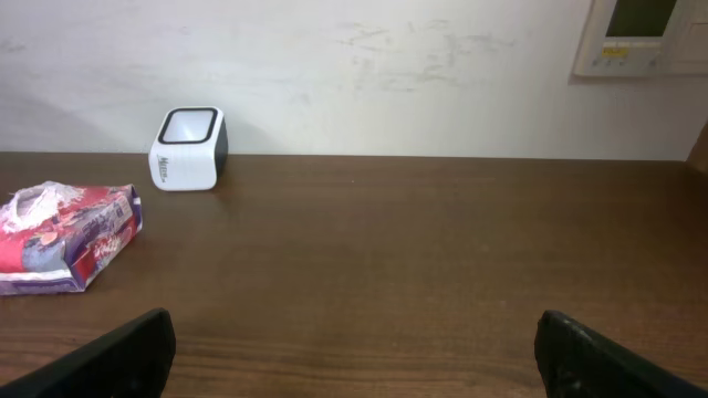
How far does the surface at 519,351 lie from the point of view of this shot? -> approx. 0.284 m
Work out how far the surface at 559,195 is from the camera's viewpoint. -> approx. 0.511 m
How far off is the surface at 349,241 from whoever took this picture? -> approx. 0.411 m
